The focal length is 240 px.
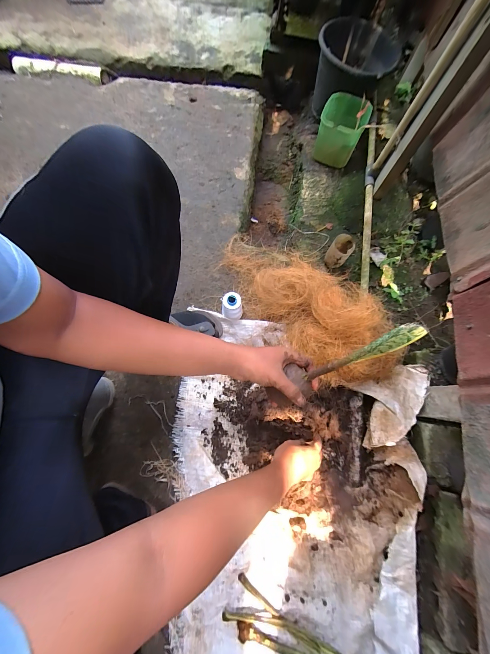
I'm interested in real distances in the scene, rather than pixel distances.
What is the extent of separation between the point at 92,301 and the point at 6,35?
5.886 ft

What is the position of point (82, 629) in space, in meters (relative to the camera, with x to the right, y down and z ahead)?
(-0.126, 0.234, 0.189)

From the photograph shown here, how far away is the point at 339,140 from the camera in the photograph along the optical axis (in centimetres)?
81.4

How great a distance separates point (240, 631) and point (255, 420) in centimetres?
41.3

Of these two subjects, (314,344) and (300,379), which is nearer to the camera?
(300,379)

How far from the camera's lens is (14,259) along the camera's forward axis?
241 mm

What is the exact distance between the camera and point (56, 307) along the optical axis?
0.289 m

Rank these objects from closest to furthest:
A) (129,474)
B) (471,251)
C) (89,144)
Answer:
(89,144)
(471,251)
(129,474)

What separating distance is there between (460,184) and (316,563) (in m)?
0.903

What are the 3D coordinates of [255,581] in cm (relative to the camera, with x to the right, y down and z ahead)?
(2.3, 56.9, 54.6)

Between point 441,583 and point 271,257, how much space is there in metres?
0.880

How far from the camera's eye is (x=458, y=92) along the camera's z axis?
53.1 cm

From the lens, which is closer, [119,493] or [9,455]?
[9,455]

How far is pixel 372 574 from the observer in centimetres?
56.0

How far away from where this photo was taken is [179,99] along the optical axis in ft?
3.094

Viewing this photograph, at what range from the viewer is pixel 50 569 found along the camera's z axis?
8.55 inches

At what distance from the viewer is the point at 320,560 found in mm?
572

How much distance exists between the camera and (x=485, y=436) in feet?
1.291

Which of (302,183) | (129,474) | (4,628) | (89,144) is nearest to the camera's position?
(4,628)

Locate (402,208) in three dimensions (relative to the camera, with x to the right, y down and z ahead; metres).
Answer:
(0.519, -0.388, 0.803)

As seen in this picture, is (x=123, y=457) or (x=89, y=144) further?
(x=123, y=457)

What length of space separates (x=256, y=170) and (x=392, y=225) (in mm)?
579

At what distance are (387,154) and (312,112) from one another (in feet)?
1.480
